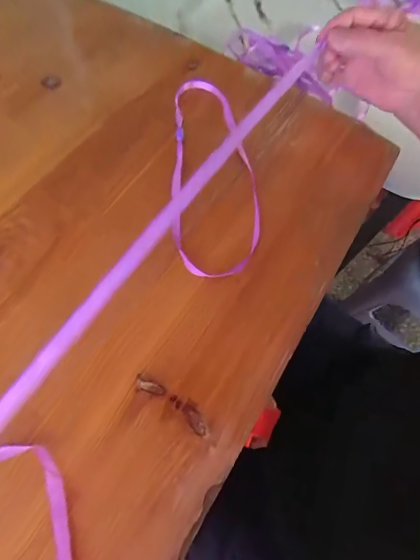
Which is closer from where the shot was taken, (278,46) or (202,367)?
(202,367)

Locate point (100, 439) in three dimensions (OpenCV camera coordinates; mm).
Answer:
(-84, 122, 264)

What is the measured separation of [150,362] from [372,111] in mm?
360

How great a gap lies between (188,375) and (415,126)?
0.361 m

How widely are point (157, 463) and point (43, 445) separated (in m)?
0.085

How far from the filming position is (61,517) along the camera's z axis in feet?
0.769

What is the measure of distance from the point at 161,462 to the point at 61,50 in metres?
0.530

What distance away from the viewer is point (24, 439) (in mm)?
249

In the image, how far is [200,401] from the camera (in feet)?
0.925

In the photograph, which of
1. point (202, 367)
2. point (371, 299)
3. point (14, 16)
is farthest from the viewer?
point (371, 299)

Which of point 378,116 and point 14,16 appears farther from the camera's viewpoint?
point 14,16

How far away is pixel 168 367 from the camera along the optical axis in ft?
0.954

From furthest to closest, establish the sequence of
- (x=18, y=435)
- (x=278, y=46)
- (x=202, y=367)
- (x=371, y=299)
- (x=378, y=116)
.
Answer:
(x=371, y=299)
(x=278, y=46)
(x=378, y=116)
(x=202, y=367)
(x=18, y=435)

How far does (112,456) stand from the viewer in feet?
0.858

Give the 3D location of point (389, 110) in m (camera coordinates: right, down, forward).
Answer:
(0.195, -0.185, 0.375)

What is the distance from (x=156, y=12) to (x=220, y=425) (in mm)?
650

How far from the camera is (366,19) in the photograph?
12.95 inches

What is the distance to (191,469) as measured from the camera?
0.264 metres

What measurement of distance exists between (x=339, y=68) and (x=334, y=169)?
0.141 meters

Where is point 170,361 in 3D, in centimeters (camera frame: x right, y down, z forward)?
(-3.3, 7.0, 29.3)

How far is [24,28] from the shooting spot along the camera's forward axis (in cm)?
45.4

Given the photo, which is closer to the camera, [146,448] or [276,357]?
[146,448]

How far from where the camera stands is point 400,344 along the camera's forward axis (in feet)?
2.975
